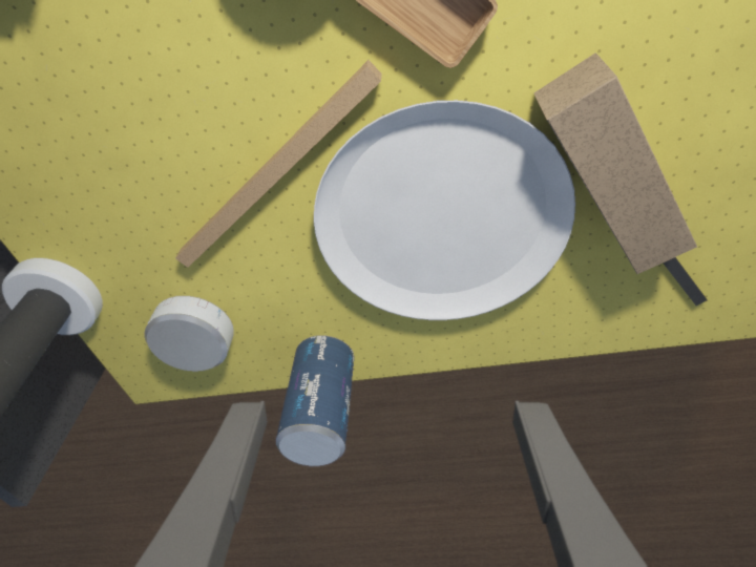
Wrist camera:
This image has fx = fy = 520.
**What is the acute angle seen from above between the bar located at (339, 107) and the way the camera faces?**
43 degrees

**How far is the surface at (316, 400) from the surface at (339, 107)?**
0.27 m

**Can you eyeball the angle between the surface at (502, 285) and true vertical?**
58 degrees

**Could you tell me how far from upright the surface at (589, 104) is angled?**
90 degrees

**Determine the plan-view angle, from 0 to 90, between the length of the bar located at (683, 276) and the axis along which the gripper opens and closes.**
47 degrees

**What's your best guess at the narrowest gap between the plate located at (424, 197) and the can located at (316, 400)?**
0.08 m

